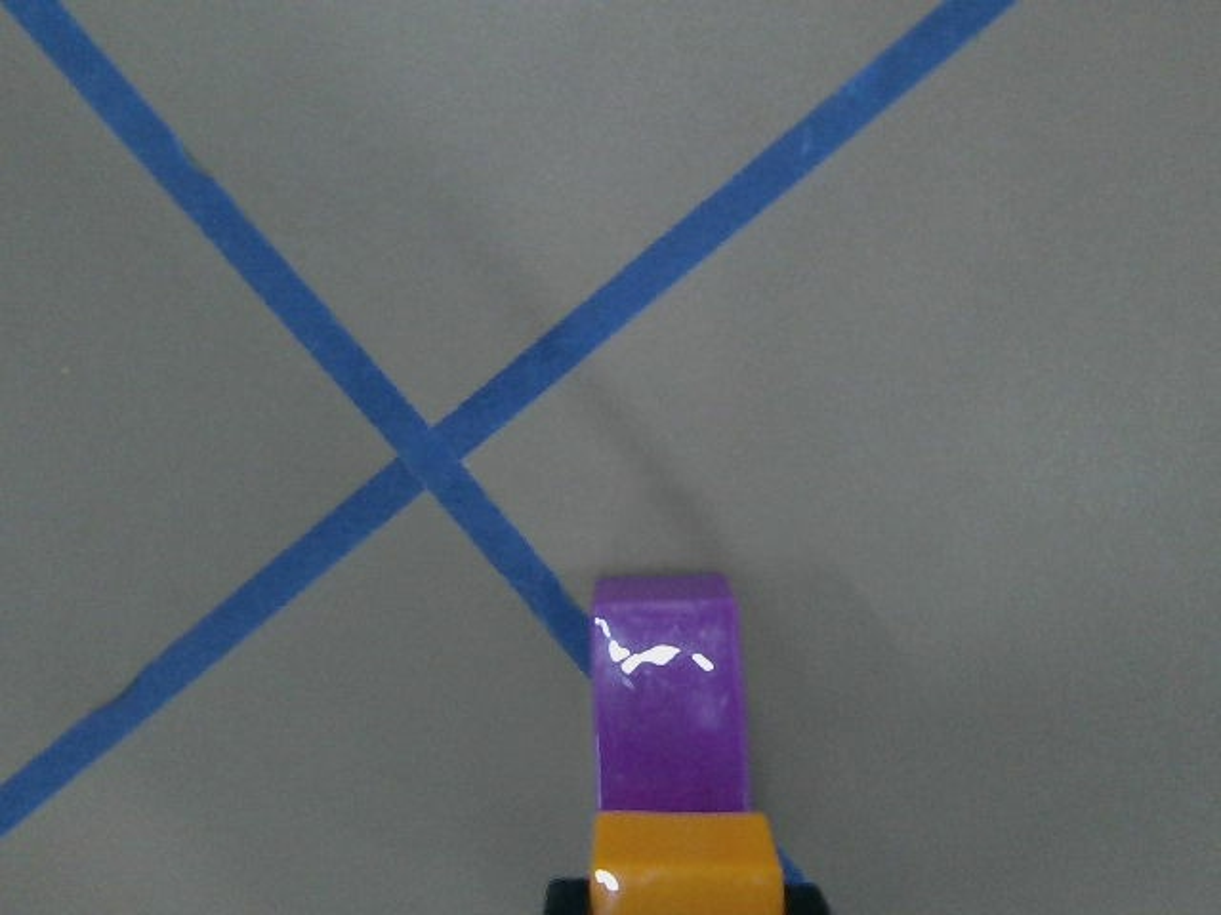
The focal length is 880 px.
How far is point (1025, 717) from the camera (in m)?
0.206
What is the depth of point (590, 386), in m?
0.199
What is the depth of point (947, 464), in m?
0.200
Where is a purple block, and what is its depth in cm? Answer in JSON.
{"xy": [668, 666], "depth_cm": 17.7}
